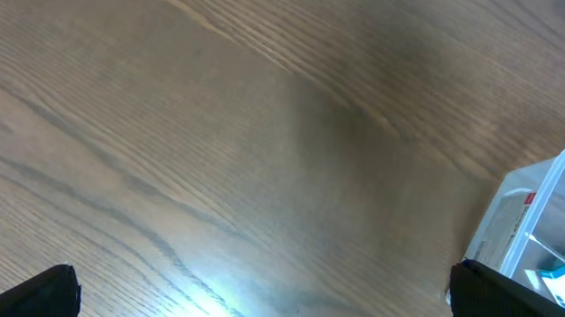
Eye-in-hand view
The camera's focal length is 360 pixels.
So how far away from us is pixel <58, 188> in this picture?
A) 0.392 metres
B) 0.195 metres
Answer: A)
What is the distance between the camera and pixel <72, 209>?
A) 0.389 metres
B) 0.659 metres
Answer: A)
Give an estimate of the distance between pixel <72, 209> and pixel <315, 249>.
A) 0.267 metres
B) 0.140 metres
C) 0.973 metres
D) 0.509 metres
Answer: A)
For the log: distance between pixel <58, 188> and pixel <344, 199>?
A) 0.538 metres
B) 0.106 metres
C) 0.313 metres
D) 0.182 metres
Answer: C)
